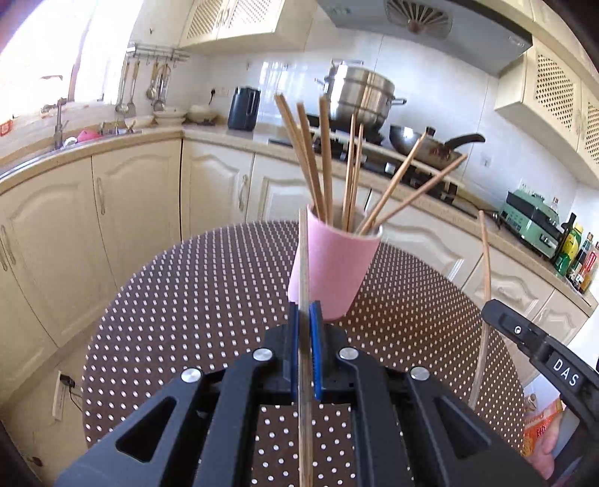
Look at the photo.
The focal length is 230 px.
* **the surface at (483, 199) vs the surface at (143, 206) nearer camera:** The surface at (143, 206).
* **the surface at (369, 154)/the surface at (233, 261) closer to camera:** The surface at (233, 261).
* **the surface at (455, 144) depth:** 21.2 inches.
